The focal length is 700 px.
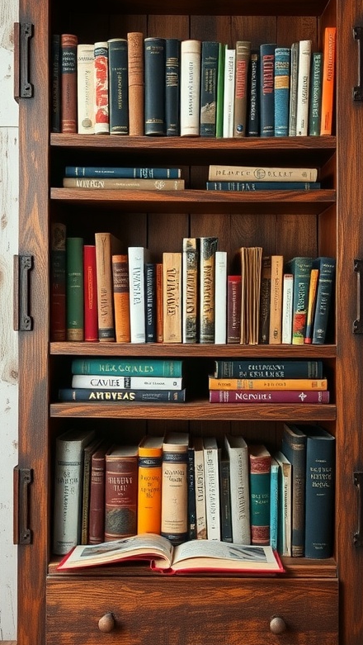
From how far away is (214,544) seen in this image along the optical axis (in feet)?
5.91

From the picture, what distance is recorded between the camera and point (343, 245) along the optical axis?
1740 millimetres

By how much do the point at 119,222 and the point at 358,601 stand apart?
3.98 ft

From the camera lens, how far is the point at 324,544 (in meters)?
1.79

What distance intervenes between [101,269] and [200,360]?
443 millimetres

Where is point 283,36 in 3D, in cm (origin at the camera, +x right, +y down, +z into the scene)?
(30, -84, 204)

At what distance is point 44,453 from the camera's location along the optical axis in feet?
5.75

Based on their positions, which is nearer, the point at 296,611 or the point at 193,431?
the point at 296,611

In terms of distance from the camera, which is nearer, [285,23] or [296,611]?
[296,611]

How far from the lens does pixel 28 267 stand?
173 cm

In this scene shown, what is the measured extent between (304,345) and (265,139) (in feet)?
1.73

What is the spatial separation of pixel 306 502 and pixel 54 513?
65cm

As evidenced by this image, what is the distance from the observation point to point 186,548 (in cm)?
177

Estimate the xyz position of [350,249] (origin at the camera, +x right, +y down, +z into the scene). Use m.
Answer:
(0.42, -0.18, 1.74)

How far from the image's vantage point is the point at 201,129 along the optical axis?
1790 millimetres

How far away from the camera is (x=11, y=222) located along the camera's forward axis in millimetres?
2124

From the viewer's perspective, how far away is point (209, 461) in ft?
5.99

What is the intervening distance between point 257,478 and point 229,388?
0.81 ft

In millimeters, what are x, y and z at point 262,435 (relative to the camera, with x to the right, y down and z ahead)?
(242, 336, 2089)

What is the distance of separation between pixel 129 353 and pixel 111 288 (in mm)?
179
